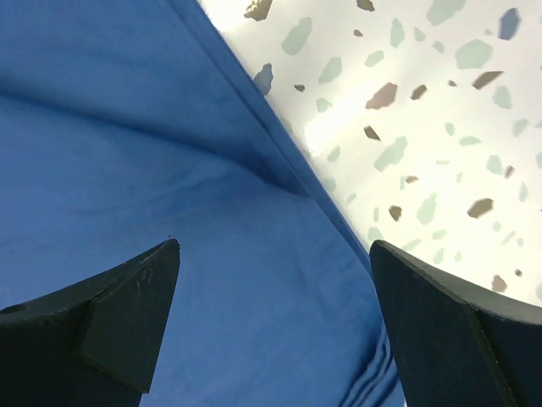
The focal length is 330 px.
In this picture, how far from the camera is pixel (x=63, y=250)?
0.214 meters
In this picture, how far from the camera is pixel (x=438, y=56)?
0.195 meters
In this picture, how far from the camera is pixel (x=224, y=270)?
0.235 meters
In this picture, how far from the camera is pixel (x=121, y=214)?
0.210 meters
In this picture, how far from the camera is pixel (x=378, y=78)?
0.196 meters
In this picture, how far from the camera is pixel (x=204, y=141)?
0.197 meters
